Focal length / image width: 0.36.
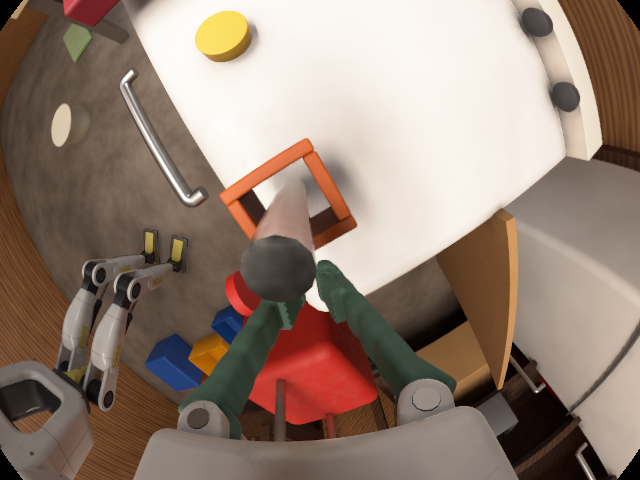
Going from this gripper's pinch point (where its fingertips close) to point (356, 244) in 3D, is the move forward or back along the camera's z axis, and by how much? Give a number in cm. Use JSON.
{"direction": "forward", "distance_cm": 11.0}

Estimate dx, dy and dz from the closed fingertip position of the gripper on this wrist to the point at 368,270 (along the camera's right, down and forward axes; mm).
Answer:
(72, 9, 125)

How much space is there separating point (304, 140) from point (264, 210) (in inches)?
3.03

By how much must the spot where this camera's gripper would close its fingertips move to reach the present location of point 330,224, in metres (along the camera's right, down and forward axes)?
(0.015, -0.043, -0.012)

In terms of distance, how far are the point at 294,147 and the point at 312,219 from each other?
73 mm

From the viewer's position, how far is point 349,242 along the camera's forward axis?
282 mm

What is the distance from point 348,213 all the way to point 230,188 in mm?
81

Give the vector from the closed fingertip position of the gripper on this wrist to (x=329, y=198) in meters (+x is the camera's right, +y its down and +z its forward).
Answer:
(0.014, -0.059, -0.025)

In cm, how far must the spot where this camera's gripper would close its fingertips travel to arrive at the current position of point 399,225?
15.9

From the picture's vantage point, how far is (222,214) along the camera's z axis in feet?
3.606

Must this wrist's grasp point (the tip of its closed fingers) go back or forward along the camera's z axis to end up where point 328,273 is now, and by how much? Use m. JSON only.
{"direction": "back", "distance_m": 0.021}

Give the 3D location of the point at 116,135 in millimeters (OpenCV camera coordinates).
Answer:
(-1166, -599, 853)

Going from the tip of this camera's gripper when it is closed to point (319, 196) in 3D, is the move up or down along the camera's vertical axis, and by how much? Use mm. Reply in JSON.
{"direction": "up", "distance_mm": 81}

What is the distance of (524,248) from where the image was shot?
57.0 cm

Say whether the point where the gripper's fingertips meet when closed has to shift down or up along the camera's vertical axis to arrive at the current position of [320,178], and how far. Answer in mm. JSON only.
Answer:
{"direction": "up", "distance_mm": 71}

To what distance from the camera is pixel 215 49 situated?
0.530ft

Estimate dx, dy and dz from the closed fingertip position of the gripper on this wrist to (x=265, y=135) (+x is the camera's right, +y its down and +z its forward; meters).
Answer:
(-0.051, -0.145, 0.053)

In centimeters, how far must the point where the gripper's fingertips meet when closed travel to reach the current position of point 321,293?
1.5

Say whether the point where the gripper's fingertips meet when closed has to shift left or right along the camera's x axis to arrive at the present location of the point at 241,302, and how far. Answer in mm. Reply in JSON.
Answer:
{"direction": "left", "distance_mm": 86}

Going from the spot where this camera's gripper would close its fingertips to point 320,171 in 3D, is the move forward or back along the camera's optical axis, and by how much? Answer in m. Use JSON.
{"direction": "back", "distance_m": 0.032}
